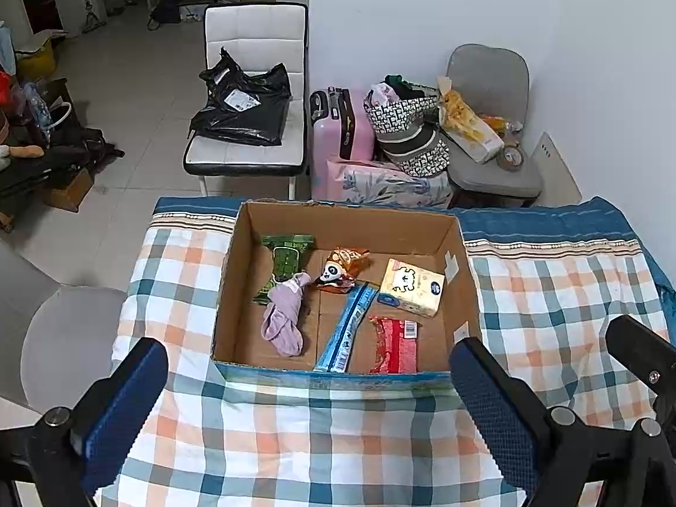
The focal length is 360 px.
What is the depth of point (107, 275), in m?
1.39
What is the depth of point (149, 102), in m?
2.19
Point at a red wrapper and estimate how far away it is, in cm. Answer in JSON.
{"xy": [395, 345], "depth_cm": 47.4}
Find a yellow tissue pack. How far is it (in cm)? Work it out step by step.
Location: (413, 286)
Endpoints: (405, 310), (419, 267)
Size in the image = √((419 − 405)² + (310 − 267)²) = 45 px
Real size ≈ 6.9 cm
Distance from the camera = focal length × real size / size in the image = 360 × 6.9 / 45 = 55.2 cm
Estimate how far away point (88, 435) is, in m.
0.06
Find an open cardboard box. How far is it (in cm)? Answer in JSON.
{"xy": [453, 242], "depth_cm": 53.1}
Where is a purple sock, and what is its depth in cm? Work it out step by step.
Location: (283, 321)
Endpoints: (279, 354), (289, 279)
Size in the image = √((289 − 279)² + (354 − 279)²) = 76 px
Real size ≈ 10.6 cm
Distance from the camera = focal length × real size / size in the image = 360 × 10.6 / 76 = 50.2 cm
